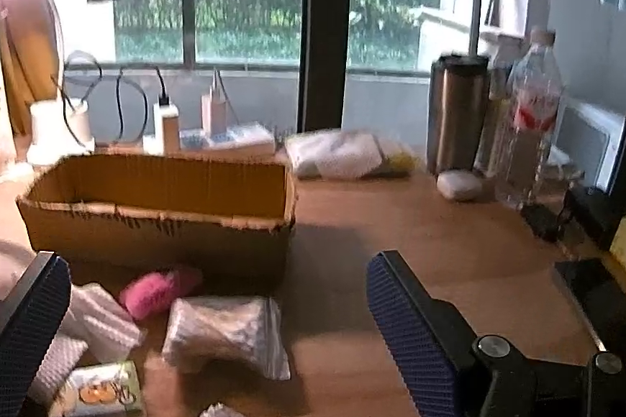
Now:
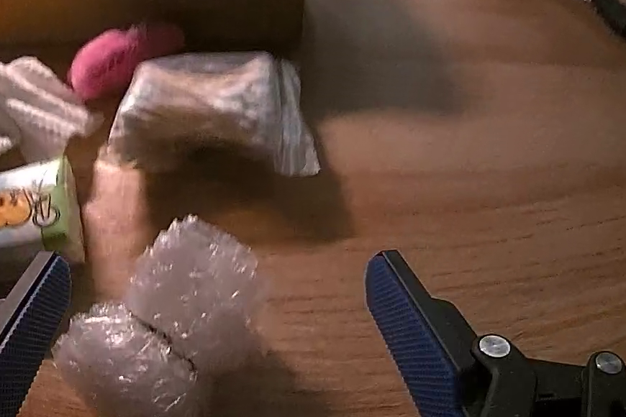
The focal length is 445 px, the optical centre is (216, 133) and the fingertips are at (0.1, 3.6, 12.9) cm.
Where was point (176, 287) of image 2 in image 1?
out of view
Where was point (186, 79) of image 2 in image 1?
[209, 316]
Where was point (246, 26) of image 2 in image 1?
[246, 269]
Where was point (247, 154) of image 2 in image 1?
[246, 365]
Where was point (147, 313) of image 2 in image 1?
out of view
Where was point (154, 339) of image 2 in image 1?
out of view
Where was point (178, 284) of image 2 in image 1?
out of view
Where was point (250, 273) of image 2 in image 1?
out of view
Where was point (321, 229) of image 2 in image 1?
[290, 409]
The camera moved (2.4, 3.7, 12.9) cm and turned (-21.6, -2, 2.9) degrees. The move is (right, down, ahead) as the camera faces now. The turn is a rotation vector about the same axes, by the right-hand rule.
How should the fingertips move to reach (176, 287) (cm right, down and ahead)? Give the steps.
Same point in image 1: out of view, so can't triangulate
Depth by eye ≈ 12.3 cm
Right of the camera ≈ -1.2 cm
Down from the camera ≈ 4.5 cm
From the fingertips = (right, down, depth) − fingertips = (-1.2, 4.5, 12.3) − (0.1, 3.6, 12.9) = (-1.3, 0.9, -0.6) cm
Would closing now pinch that exact spot? yes
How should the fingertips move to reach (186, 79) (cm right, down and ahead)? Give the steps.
Same point in image 1: (209, 316)
Lens distortion: too large to triangulate
Depth by eye ≈ 20.8 cm
Right of the camera = (x − centre x) × depth / focal length = (186 − 216) × 20.8 / 445 = -1.4 cm
Down from the camera = (y − centre y) × depth / focal length = (79 − 133) × 20.8 / 445 = -2.5 cm
From the fingertips = (right, down, depth) − fingertips = (-1.4, -2.5, 20.8) − (0.1, 3.6, 12.9) = (-1.5, -6.1, 7.9) cm
Would closing now pinch that exact spot? no
